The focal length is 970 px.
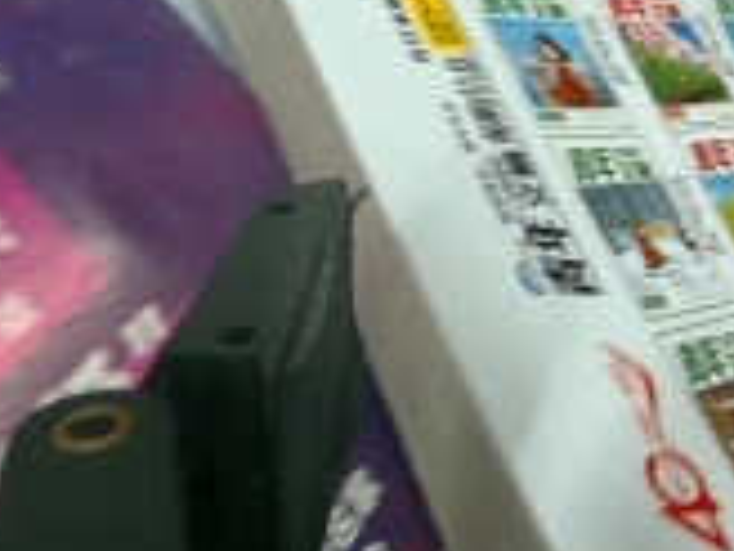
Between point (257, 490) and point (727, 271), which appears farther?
point (727, 271)

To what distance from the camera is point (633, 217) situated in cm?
15.8

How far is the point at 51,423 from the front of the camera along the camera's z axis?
0.073 m

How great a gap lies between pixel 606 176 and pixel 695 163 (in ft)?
0.083

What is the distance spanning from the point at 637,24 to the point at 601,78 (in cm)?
2.2

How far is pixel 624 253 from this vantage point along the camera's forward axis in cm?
15.3

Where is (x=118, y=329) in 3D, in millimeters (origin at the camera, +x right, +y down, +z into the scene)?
(-31, 6, 128)

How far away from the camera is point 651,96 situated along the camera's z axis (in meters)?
0.178

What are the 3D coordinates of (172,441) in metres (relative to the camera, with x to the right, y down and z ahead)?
(-0.013, 0.011, 0.071)

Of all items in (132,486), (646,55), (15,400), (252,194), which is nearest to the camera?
(132,486)

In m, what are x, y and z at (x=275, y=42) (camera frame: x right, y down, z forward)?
(-0.014, -0.036, 0.150)

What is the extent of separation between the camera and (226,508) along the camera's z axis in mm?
76

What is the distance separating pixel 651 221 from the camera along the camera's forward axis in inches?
6.31

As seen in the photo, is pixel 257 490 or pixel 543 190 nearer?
pixel 257 490

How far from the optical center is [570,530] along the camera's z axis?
0.397 feet

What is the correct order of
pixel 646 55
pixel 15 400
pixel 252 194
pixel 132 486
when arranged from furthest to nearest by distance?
pixel 646 55 > pixel 252 194 > pixel 15 400 > pixel 132 486

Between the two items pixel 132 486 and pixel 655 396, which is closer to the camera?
pixel 132 486

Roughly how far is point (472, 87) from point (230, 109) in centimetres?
3.9

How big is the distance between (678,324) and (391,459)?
5.0 centimetres

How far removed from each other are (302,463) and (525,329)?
61 mm

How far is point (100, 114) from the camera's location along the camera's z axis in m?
0.140

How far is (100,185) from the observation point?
135mm
